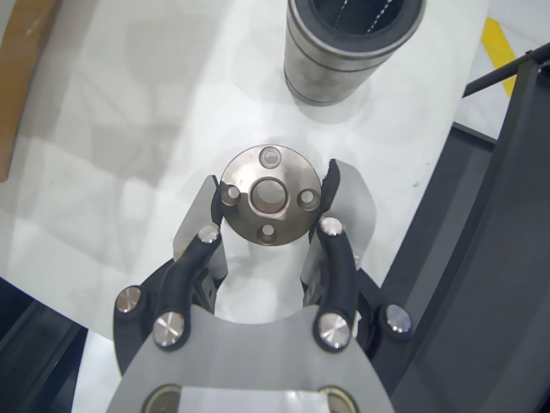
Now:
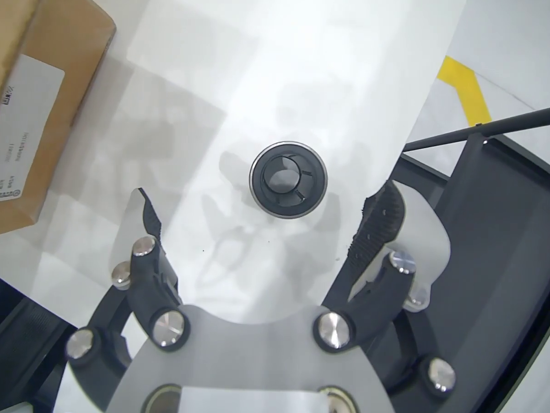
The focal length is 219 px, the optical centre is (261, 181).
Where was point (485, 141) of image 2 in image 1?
[539, 70]
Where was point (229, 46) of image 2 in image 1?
out of view
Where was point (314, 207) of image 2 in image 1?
[405, 39]
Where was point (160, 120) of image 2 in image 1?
[147, 18]
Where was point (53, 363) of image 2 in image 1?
[68, 371]
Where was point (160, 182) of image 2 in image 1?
[152, 102]
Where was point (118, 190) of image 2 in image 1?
[100, 122]
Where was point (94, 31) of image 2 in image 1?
out of view
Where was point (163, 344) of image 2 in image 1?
on the gripper
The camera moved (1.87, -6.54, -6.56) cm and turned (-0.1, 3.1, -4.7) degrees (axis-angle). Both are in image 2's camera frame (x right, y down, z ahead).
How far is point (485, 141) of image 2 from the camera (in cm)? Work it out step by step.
Same point in image 1: (539, 70)
Lens distortion: too large to triangulate
Depth ≈ 38.7 cm
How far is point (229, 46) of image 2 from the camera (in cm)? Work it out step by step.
Same point in image 1: out of view, so can't triangulate
Depth ≈ 20.3 cm
